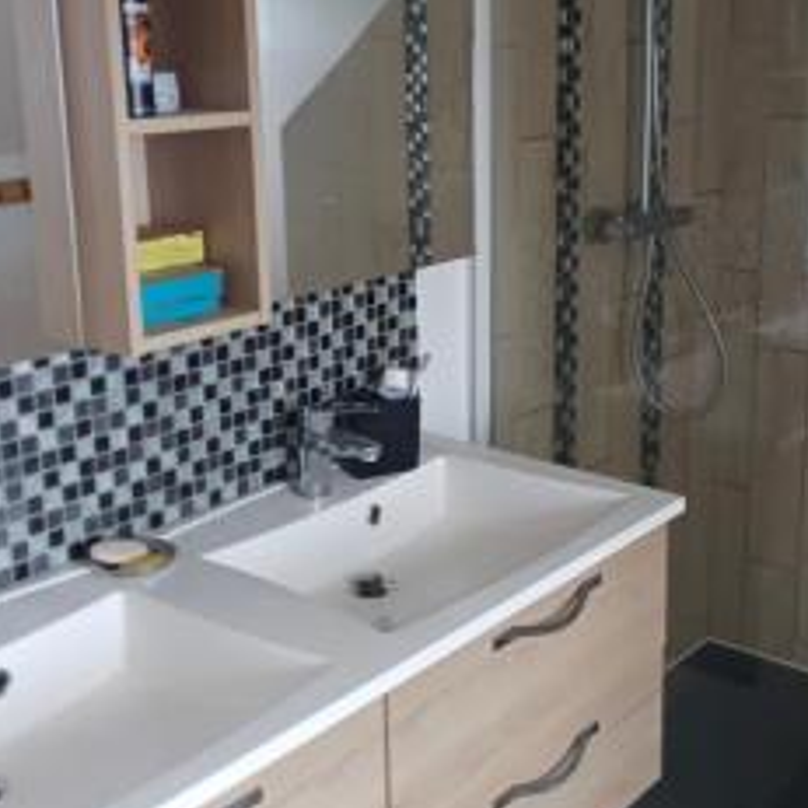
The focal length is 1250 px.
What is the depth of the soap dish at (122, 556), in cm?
157.9
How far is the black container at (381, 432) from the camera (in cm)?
191.5
